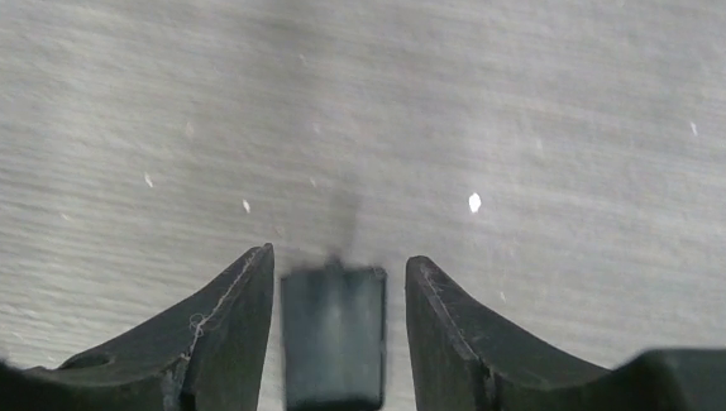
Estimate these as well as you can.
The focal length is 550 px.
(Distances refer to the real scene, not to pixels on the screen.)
What's the distance between pixel x=17, y=15 and pixel x=488, y=254? A rough figure will do. Reply in plain English. roughly 7 inches
Let me know the depth of pixel x=230, y=92. A rough figure will do. Reply in plain English. Roughly 7 inches from the viewpoint.
Depth reading at pixel x=357, y=48? A rough figure will do. Reply in plain English. I'd say 7 inches.
